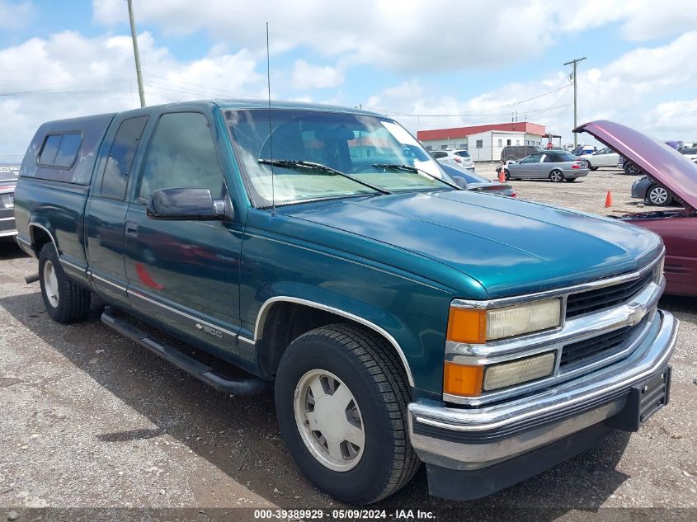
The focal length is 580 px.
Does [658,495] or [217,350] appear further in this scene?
[217,350]

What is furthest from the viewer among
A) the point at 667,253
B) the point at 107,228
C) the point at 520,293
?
the point at 667,253

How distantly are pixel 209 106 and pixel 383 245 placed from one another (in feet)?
5.29

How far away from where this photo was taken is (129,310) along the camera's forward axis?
416 centimetres

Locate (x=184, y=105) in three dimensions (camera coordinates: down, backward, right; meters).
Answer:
(-0.98, -3.63, -1.03)

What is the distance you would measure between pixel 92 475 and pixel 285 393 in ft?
3.77

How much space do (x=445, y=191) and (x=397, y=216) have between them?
0.94 metres

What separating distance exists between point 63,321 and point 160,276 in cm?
247

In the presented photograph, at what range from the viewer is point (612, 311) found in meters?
2.48

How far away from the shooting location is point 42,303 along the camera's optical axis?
6.41 meters

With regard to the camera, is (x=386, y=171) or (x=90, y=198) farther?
(x=90, y=198)

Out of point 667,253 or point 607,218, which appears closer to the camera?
point 607,218

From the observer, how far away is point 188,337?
3531mm

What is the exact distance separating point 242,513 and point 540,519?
4.42 feet

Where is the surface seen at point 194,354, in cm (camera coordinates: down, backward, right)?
(75, -466, -125)

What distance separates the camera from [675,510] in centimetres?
262

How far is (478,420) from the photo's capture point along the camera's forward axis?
206cm

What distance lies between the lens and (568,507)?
8.70 ft

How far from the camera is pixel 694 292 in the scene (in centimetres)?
527

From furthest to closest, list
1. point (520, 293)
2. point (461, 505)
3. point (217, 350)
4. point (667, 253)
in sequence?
point (667, 253) > point (217, 350) > point (461, 505) > point (520, 293)

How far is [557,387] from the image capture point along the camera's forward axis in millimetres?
2270

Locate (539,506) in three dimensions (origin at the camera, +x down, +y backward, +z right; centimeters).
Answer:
(114, -267, 88)

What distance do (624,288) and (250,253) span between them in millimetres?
1752
